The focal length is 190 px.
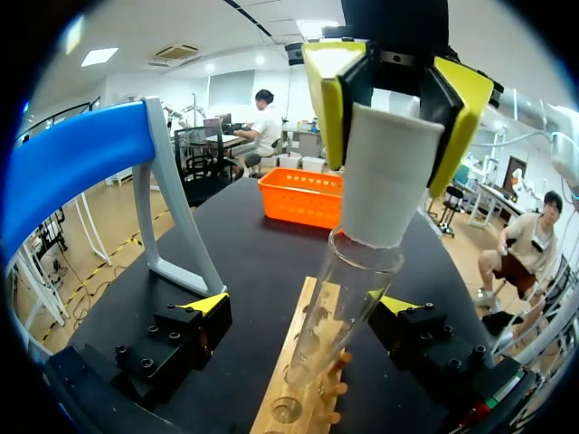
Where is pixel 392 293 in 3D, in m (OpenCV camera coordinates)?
(0.162, 0.117, 0.290)

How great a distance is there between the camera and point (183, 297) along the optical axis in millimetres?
237

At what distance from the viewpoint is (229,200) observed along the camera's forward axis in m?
0.522

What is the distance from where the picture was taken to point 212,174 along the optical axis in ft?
5.101

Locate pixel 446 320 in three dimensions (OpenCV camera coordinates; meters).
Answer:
(0.258, 0.166, 0.231)

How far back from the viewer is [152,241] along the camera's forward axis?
24.2cm

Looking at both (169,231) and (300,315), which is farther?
(169,231)

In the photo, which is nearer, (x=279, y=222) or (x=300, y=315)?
(x=300, y=315)

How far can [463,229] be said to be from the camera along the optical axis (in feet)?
7.538

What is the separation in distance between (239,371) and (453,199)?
10.026ft

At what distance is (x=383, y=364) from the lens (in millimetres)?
180

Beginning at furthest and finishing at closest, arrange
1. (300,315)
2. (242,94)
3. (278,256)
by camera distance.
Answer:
(242,94) → (278,256) → (300,315)

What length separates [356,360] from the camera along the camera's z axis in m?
0.189

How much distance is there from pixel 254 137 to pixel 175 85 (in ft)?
13.462

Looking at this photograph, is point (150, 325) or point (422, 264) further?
point (422, 264)

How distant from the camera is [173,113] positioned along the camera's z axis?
179.6cm

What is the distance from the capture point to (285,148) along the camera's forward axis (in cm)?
381.1

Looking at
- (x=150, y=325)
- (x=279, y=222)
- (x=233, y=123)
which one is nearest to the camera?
(x=150, y=325)

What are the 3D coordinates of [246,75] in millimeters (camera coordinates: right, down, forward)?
(-1518, -4385, 4172)

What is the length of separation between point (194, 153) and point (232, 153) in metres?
0.798

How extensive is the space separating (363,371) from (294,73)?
567.3 centimetres

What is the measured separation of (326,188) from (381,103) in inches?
202.04

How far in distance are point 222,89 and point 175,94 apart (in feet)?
4.957
